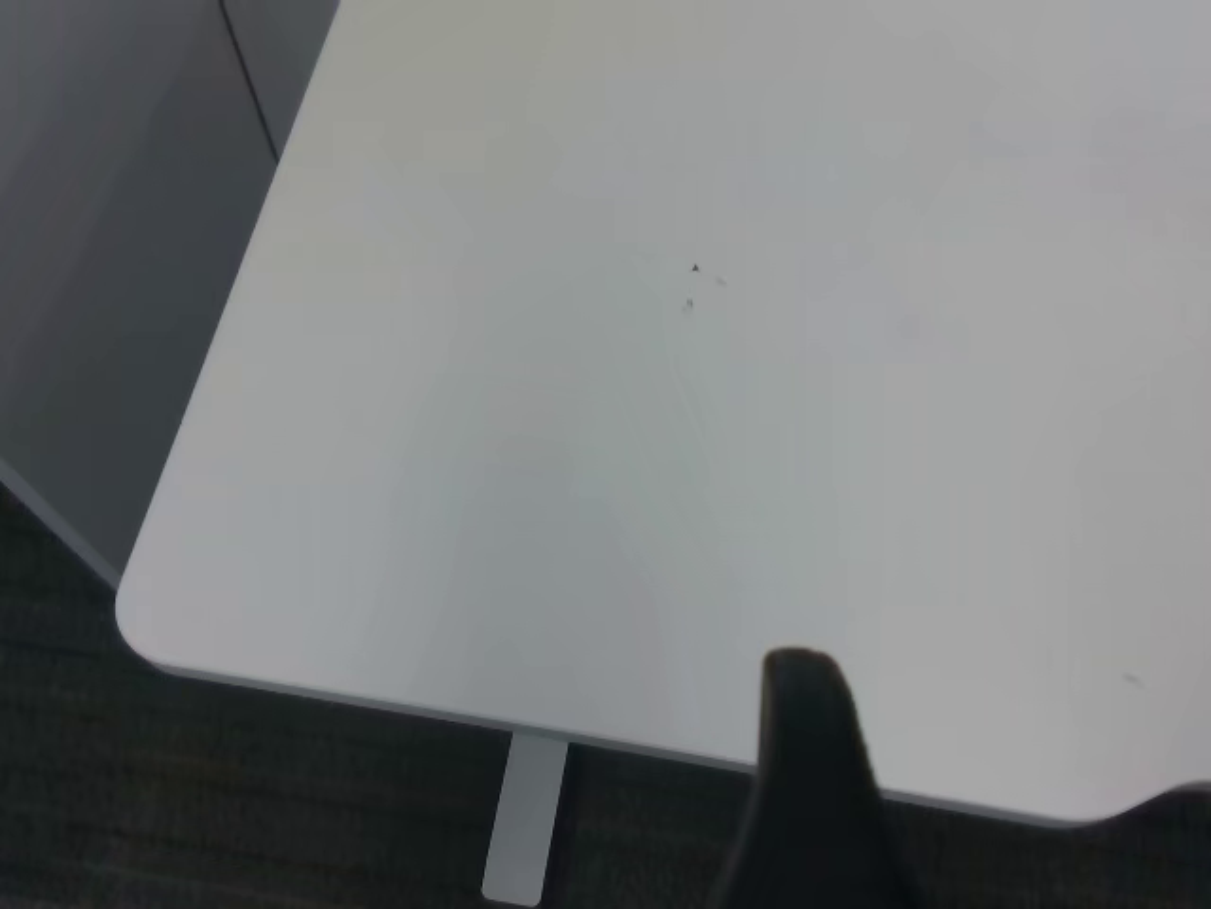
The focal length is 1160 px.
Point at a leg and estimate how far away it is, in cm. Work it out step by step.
Pixel: (515, 872)
Edges: (496, 815), (552, 825)
Span in pixels = √((552 - 496)² + (825 - 815)²) = 57 px
Real span ≈ 6.0 cm
Distance from the camera = focal length × real span / span in pixels = 1160 × 6.0 / 57 = 122.1 cm
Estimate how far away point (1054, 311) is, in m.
0.56
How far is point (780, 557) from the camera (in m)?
0.50
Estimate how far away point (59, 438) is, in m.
0.88
